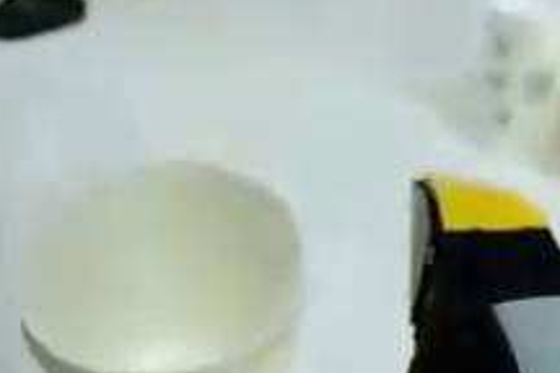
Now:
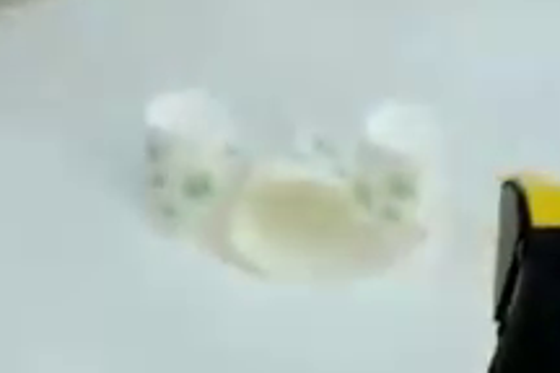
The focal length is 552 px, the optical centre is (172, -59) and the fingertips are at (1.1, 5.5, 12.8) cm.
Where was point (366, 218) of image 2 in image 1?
out of view
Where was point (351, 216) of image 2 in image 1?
out of view
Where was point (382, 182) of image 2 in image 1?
out of view
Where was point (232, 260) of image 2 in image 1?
[556, 170]
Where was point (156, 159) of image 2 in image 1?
[502, 53]
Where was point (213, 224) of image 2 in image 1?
[547, 127]
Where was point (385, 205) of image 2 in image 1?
out of view
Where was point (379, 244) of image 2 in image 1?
out of view
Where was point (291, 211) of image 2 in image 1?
out of view
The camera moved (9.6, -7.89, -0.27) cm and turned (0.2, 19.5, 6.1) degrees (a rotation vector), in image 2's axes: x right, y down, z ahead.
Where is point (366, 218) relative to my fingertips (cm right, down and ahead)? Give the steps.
Same point in image 1: out of view, so can't triangulate
Depth by eye ≈ 25.2 cm
Right of the camera ≈ 10.2 cm
Down from the camera ≈ 14.7 cm
Offset = (right, down, depth) - fingertips = (10.2, 14.7, 25.2) - (1.1, 5.5, 12.8) = (9.1, 9.2, 12.4) cm
Would closing now pinch that exact spot? no
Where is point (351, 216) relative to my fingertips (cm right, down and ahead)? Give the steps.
Same point in image 1: out of view, so can't triangulate
Depth by eye ≈ 25.4 cm
Right of the camera ≈ 9.4 cm
Down from the camera ≈ 14.5 cm
Offset = (right, down, depth) - fingertips = (9.4, 14.5, 25.4) - (1.1, 5.5, 12.8) = (8.3, 9.0, 12.6) cm
Would closing now pinch that exact spot? no
